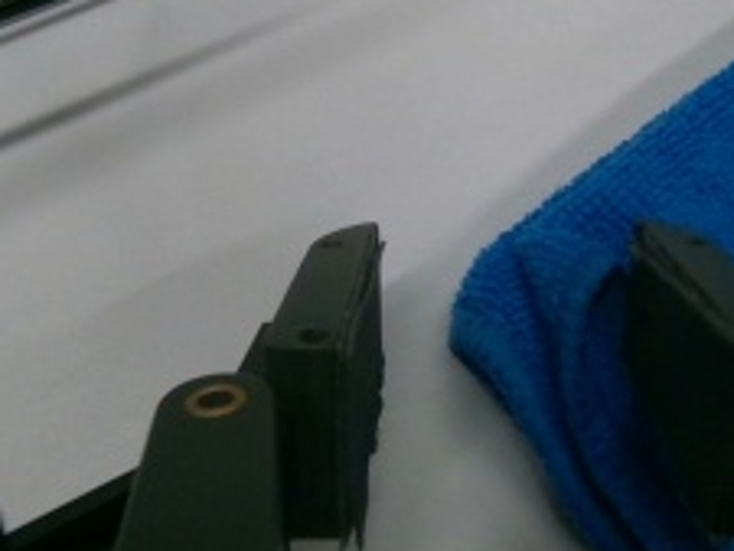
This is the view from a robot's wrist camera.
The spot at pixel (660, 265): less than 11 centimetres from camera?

Yes.

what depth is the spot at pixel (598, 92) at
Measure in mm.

142 millimetres.

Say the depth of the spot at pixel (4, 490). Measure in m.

0.108 metres.

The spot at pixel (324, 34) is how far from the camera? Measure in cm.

14.4 centimetres.

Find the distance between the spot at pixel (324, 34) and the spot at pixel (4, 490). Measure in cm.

9.8 centimetres.

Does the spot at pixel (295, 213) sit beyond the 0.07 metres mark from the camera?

Yes.

